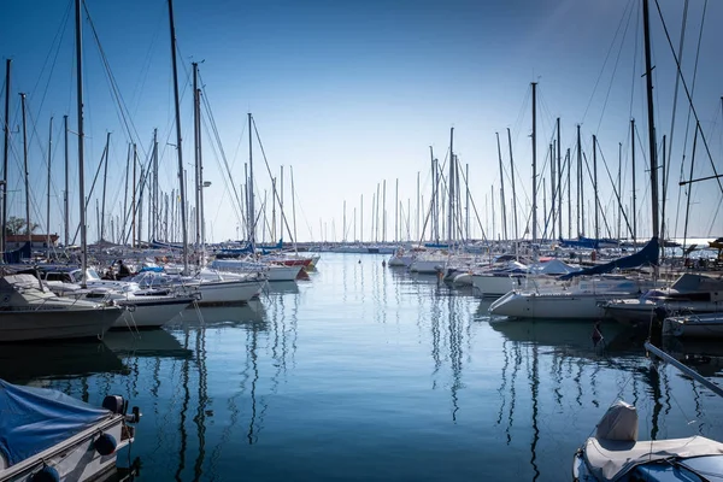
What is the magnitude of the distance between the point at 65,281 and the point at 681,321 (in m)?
30.0

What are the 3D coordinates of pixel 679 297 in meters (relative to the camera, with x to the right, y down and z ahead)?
(13.50, 2.38, 23.17)

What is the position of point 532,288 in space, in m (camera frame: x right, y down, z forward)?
(9.46, 2.64, 30.25)

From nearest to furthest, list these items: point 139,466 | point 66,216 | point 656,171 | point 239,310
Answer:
point 139,466
point 656,171
point 239,310
point 66,216

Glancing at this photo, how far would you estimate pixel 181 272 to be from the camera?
3472 centimetres

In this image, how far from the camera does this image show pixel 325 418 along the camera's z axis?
12656 millimetres

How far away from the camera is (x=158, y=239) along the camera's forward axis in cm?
6397

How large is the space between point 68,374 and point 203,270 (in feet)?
62.1

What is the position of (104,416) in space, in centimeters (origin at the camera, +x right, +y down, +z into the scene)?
(-451, 307, 955)

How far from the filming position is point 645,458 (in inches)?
302

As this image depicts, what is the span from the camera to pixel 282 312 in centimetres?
3209

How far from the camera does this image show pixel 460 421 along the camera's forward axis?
1250cm

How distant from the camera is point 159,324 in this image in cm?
2483

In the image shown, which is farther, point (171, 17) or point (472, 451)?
point (171, 17)

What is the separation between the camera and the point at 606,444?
8.91 meters

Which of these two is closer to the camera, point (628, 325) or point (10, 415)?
point (10, 415)

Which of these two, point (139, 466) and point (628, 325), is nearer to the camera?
point (139, 466)

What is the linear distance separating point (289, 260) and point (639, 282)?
129ft

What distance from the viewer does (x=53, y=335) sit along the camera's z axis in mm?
20719

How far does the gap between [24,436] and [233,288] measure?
2582 cm

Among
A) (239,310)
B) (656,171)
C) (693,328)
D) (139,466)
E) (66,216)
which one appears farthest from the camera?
(66,216)

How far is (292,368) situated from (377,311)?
15088 millimetres

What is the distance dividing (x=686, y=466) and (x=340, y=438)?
643cm
